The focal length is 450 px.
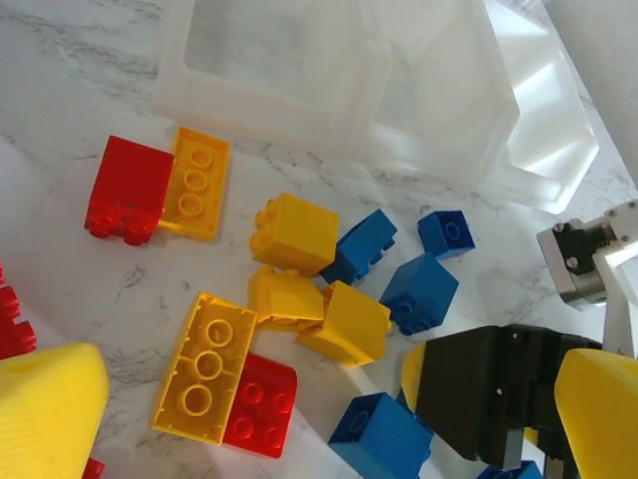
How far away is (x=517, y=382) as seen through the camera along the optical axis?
19.8 centimetres

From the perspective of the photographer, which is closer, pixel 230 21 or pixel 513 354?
pixel 513 354

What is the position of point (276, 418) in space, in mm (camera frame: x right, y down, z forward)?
(-20, 86, 217)

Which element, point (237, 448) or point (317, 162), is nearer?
point (237, 448)

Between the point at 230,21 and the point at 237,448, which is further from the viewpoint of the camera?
the point at 230,21

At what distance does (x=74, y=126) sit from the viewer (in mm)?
244

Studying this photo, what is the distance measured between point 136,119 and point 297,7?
0.587 feet

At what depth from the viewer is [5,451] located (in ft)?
0.218

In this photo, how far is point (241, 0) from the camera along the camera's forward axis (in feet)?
1.127

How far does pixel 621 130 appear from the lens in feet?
2.129

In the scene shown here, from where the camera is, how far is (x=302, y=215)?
0.845 ft

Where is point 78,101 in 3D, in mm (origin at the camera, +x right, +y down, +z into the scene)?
(-134, -77, 250)

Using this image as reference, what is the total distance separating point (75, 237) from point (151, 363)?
0.238 feet

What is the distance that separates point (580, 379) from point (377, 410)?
0.519 feet

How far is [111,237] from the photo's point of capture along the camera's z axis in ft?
0.760

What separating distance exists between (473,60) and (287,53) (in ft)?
0.502

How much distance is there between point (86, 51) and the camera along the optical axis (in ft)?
0.868

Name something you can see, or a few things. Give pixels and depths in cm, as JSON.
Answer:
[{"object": "tray", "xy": [369, 60], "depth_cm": 27.2}]
